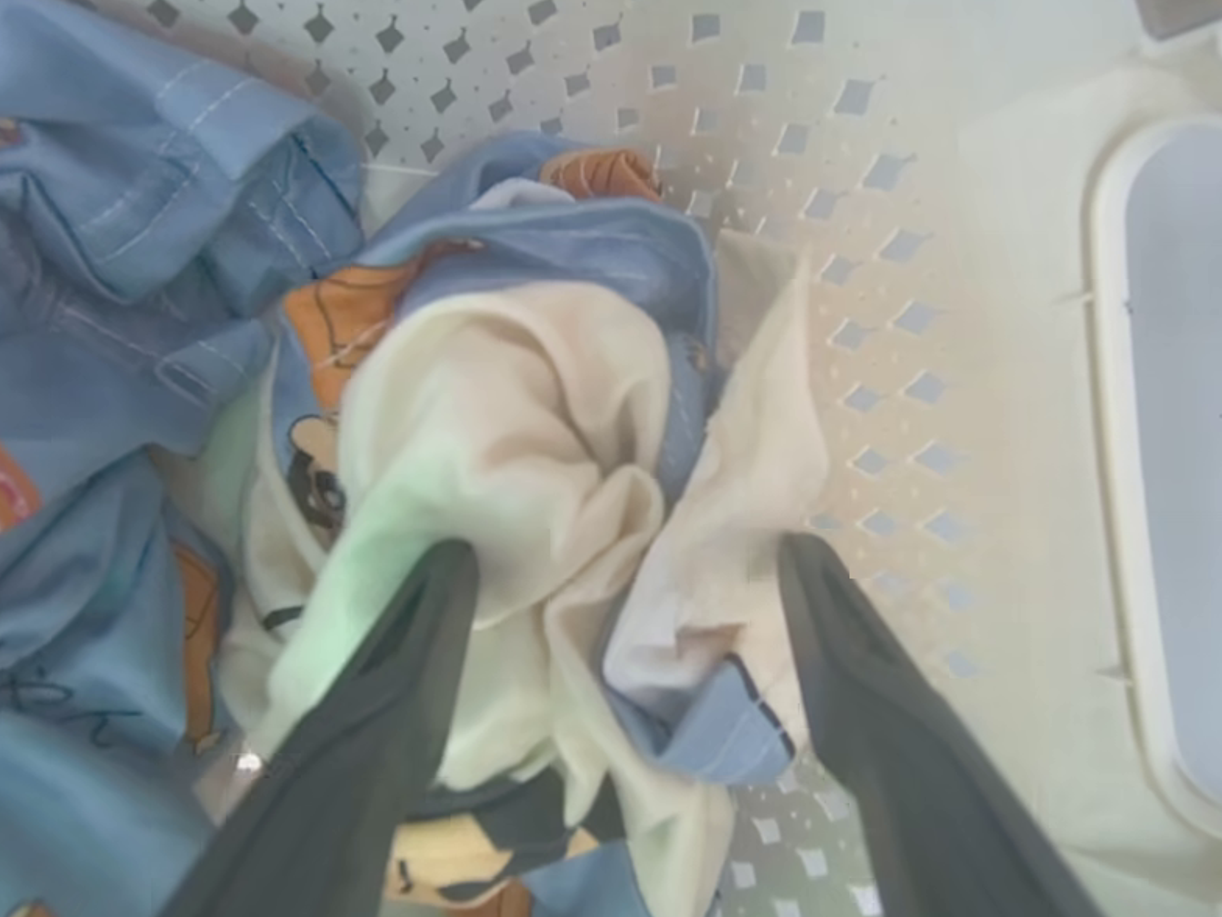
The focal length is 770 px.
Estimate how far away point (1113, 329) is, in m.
0.110
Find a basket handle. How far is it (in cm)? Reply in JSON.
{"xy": [1207, 80], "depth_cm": 9.3}
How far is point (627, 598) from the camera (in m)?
0.097
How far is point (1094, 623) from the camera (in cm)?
11.5
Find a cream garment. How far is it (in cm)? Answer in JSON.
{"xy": [507, 396], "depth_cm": 9.2}
